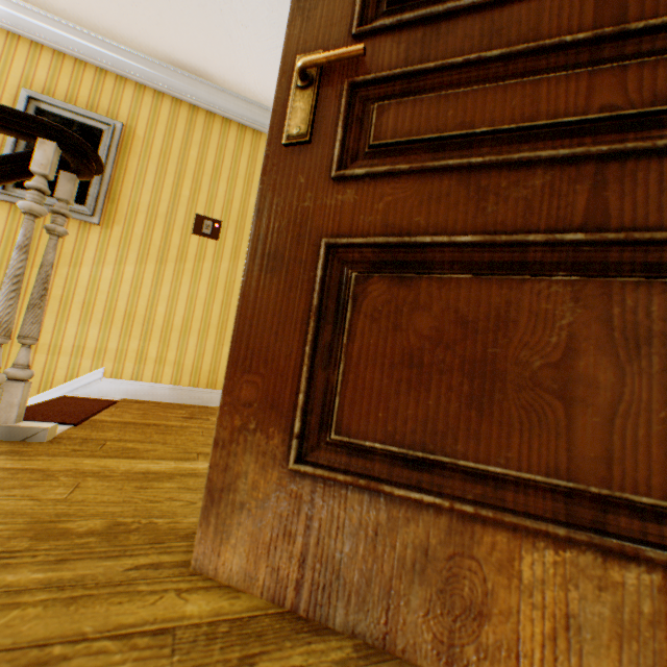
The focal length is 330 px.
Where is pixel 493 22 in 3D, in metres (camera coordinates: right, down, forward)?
(0.32, -0.63, 0.68)

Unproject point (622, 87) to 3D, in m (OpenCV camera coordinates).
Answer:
(0.49, -0.42, 0.57)

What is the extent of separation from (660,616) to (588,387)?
0.31 meters

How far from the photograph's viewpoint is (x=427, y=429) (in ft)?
1.90

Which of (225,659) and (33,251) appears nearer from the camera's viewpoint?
(225,659)

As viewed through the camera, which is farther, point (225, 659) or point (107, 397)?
point (107, 397)

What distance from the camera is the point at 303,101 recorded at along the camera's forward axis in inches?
31.1

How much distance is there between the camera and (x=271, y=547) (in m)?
0.65

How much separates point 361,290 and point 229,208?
128 inches

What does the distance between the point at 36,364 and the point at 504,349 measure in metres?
3.53

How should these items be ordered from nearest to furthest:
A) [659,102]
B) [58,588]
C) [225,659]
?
[225,659]
[659,102]
[58,588]

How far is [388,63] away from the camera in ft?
2.44

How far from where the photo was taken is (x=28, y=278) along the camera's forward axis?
2.79 m

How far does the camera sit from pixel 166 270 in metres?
3.19

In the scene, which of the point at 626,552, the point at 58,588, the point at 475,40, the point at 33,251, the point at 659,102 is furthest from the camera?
the point at 33,251

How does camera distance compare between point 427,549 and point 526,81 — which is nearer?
point 427,549

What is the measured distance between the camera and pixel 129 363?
3.02 meters

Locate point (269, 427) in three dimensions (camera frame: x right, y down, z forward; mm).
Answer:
(-133, 196, 691)

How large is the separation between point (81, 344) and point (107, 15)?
282cm

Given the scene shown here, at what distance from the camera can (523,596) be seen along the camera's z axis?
503 millimetres

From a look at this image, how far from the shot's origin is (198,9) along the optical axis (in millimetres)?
2693

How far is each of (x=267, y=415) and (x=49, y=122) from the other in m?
1.50

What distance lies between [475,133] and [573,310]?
1.25 ft
